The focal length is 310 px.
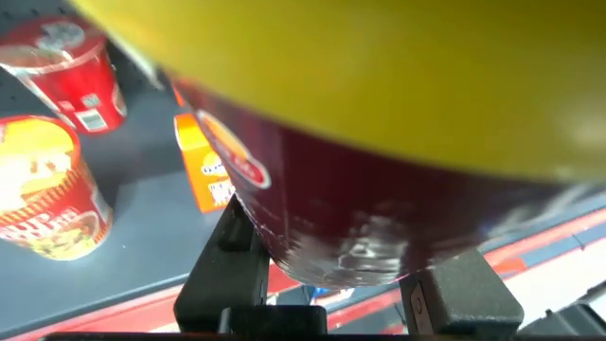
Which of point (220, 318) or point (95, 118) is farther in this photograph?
point (95, 118)

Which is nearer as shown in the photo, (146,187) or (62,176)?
(62,176)

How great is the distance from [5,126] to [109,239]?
0.403ft

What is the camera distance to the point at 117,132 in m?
0.371

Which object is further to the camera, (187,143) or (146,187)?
(146,187)

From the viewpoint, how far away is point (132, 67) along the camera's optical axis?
40.6 centimetres

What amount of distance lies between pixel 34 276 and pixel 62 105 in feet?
0.562

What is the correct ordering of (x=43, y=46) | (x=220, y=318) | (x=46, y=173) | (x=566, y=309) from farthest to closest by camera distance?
1. (x=566, y=309)
2. (x=43, y=46)
3. (x=46, y=173)
4. (x=220, y=318)

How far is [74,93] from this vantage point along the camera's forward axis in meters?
0.310

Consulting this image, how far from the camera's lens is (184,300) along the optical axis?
2.80 inches

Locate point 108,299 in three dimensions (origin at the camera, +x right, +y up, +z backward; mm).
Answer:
(-167, -107, -260)

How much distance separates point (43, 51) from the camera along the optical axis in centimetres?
28.8

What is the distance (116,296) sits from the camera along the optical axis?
26.2cm

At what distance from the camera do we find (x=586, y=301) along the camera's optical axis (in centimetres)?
43.1

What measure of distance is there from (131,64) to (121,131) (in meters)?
0.098

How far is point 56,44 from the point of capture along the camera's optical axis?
0.971ft

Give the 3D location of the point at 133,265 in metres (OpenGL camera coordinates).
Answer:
(-0.156, -0.083, -0.279)

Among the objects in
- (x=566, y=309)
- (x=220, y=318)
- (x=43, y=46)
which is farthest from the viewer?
(x=566, y=309)

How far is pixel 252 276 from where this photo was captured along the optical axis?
0.077 metres

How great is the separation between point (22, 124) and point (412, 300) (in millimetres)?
287

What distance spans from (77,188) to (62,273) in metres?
0.098

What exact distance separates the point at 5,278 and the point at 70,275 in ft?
0.168

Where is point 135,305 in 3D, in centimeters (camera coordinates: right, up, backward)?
(-14.4, -11.1, -26.1)
